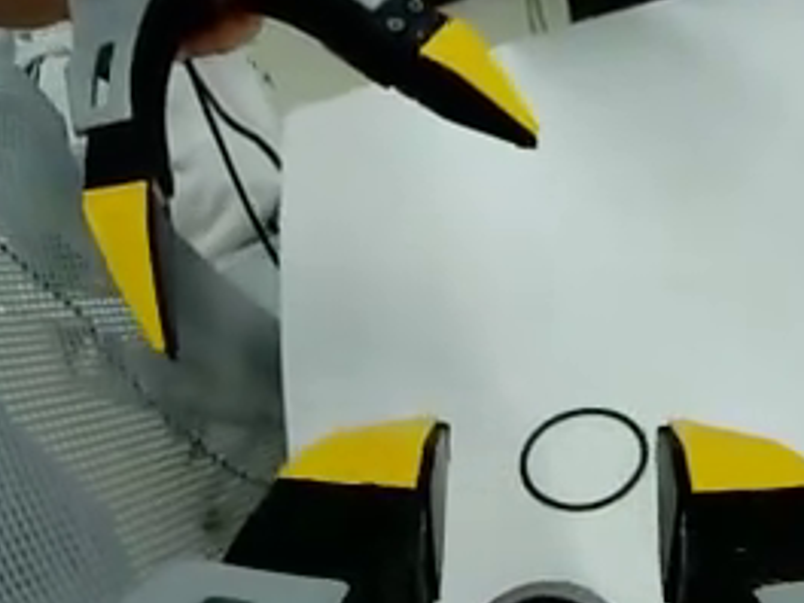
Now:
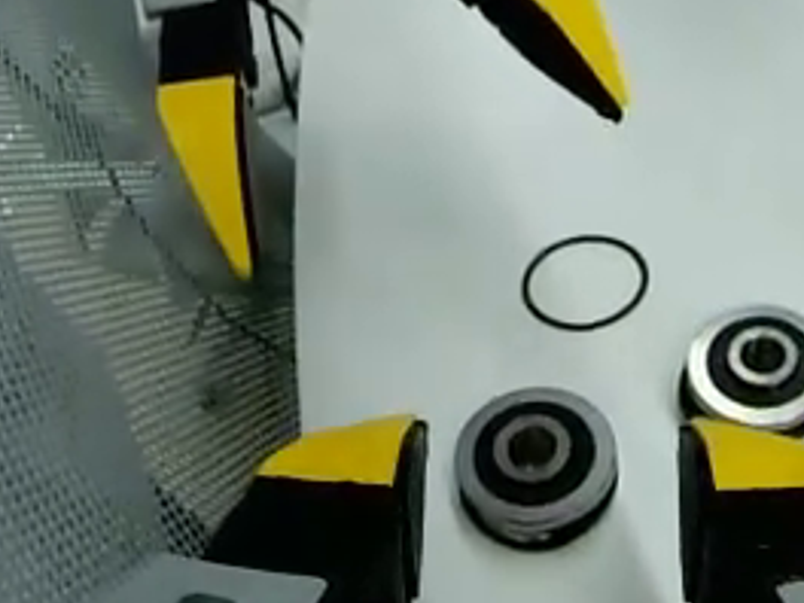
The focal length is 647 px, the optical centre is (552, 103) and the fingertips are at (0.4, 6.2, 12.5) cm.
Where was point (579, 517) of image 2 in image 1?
out of view
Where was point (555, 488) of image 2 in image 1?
out of view
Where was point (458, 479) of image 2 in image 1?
out of view
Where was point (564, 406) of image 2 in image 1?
[572, 600]
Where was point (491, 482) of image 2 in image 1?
out of view
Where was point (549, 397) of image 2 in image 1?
[556, 591]
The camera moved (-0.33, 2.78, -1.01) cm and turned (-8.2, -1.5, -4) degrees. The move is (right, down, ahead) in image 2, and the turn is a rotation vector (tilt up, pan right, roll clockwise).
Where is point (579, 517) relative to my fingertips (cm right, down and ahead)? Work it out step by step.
In image 1: out of view, so can't triangulate
Estimated depth ~ 13.4 cm
Right of the camera ~ 0.6 cm
Down from the camera ~ 10.1 cm
Offset = (right, down, depth) - fingertips = (0.6, 10.1, 13.4) - (0.4, 6.2, 12.5) = (0.2, 3.9, 0.9) cm
Between the fingers? no
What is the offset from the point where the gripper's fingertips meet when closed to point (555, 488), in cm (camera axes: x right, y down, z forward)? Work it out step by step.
In image 1: out of view, so can't triangulate
Estimated depth ~ 13.7 cm
Right of the camera ~ 0.1 cm
Down from the camera ~ 9.4 cm
Offset = (right, down, depth) - fingertips = (0.1, 9.4, 13.7) - (0.4, 6.2, 12.5) = (-0.3, 3.2, 1.2) cm
Between the fingers? no
